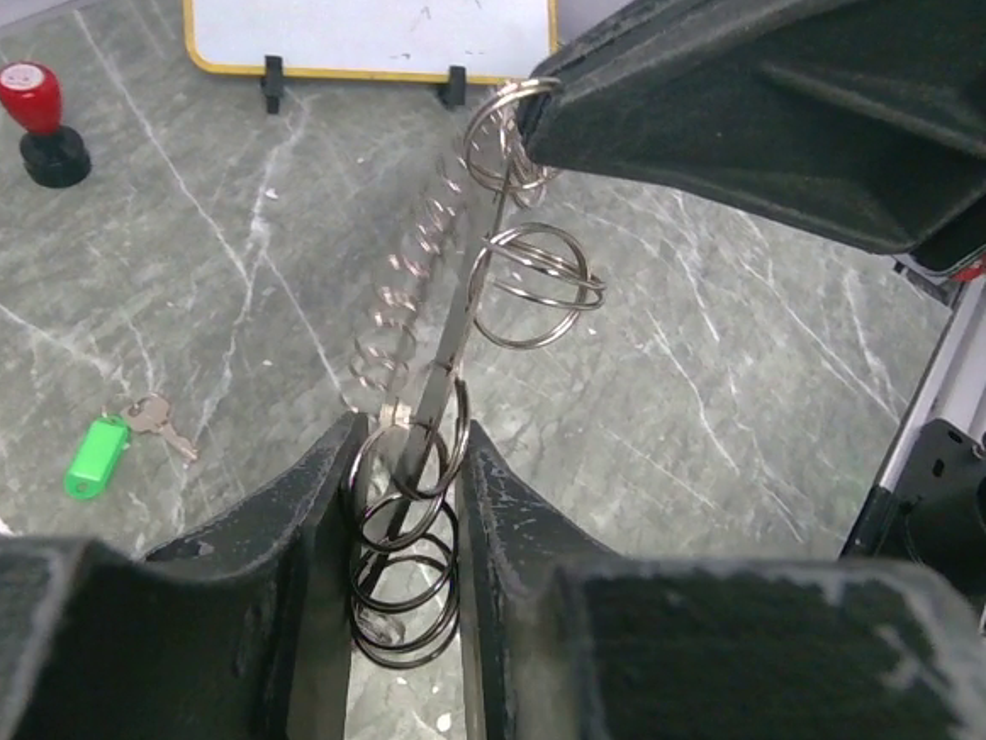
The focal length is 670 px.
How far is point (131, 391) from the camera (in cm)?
39.0
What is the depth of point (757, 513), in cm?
42.3
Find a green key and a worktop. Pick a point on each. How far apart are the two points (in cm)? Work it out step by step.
Green key: pixel (99, 454), depth ≈ 36.3 cm
Worktop: pixel (715, 384), depth ≈ 46.8 cm
Offset in the image plane ≈ 38.3 cm
Depth offset = 46.8 − 36.3 = 10.5 cm
Distance = √(offset in the image plane² + depth offset²) = √(38.3² + 10.5²) = 39.7 cm
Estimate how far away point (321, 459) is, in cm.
11.4
